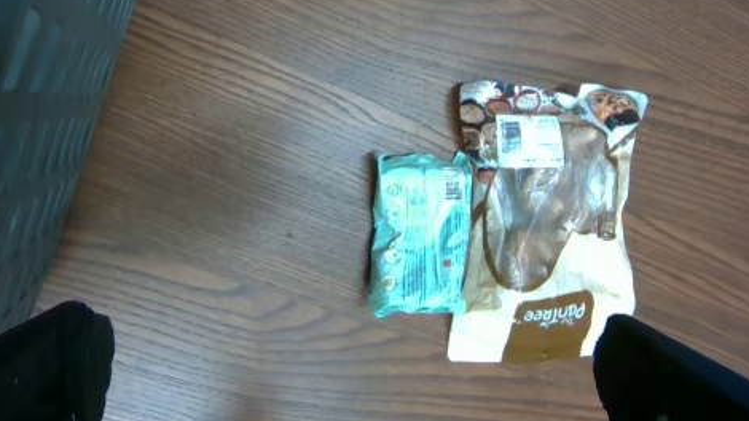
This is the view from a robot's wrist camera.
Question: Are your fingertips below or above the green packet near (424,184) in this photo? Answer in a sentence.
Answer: The fingertips appear below the green packet near (424,184) in the photo.

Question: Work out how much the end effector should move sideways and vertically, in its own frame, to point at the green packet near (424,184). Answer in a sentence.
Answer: Move the gripper 5.4 cm to the right and 11.7 cm down.

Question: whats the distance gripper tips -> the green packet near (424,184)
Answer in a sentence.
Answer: The straight-line distance between the gripper tips and the green packet near (424,184) is 29.1 cm.

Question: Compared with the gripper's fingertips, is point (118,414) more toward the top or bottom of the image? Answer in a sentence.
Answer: Point (118,414) is closer to the bottom edge than the gripper's fingertips.

